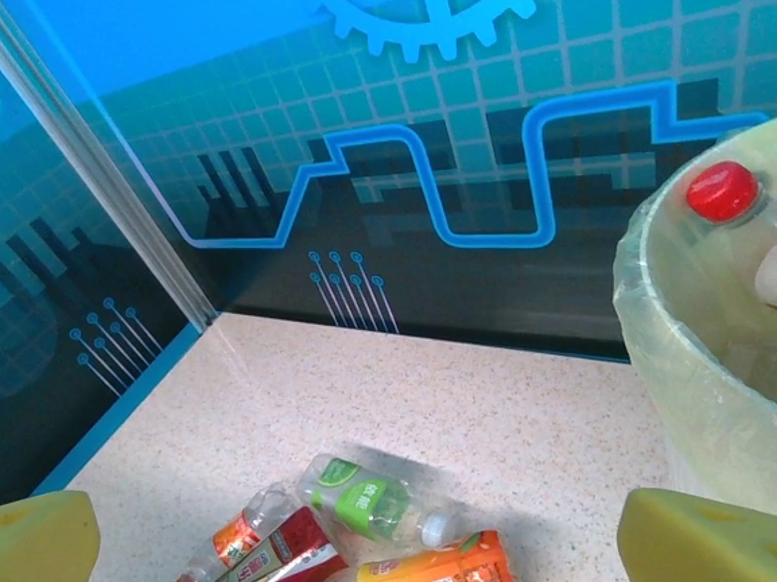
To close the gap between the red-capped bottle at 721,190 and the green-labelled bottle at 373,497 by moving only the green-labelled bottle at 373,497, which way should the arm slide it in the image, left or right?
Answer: right
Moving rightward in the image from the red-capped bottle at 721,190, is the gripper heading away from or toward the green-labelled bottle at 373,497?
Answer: away from
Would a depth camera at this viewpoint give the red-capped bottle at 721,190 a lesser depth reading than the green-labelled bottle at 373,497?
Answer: yes
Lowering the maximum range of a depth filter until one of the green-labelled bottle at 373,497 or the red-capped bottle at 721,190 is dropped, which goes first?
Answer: the green-labelled bottle
